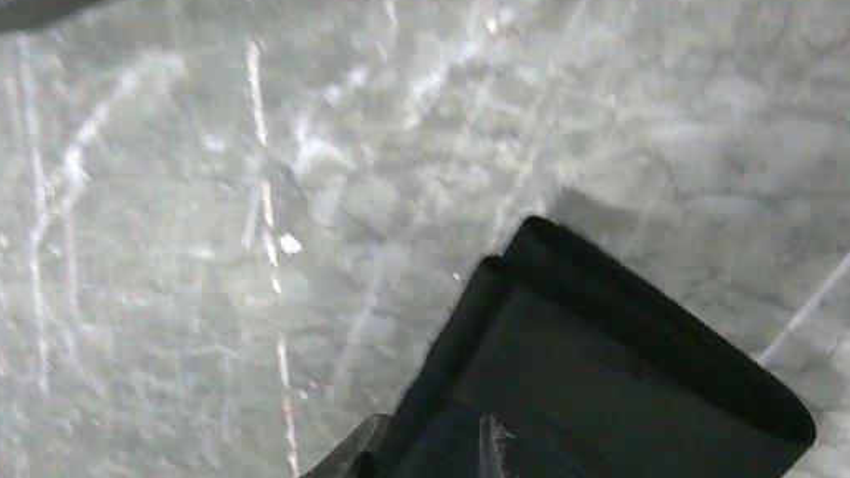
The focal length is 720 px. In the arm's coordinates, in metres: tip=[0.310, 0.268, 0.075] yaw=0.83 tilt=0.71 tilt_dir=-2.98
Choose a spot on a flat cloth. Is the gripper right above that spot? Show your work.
Flat cloth: pixel (629, 379)
Spot straight below the gripper: (572, 328)
Error right in the picture: about 0.017 m
Error up in the picture: about -0.010 m
Picture right, in the arm's axes = (cos(yaw), sin(yaw)) = (cos(0.83), sin(0.83)) = (0.675, 0.738)
Picture up, in the arm's axes = (-sin(yaw), cos(yaw)) = (-0.738, 0.675)
Move = error right * picture right + error up * picture up = 0.017 * (0.675, 0.738) + (-0.010) * (-0.738, 0.675) = (0.019, 0.006) m
Target = tip + move = (0.310, 0.268) + (0.019, 0.006) = (0.329, 0.274) m
Distance to move = sqrt(0.019^2 + 0.006^2) = 0.01992 m
Lined up (within 0.02 m)? 0.01992 < 0.02, so yes
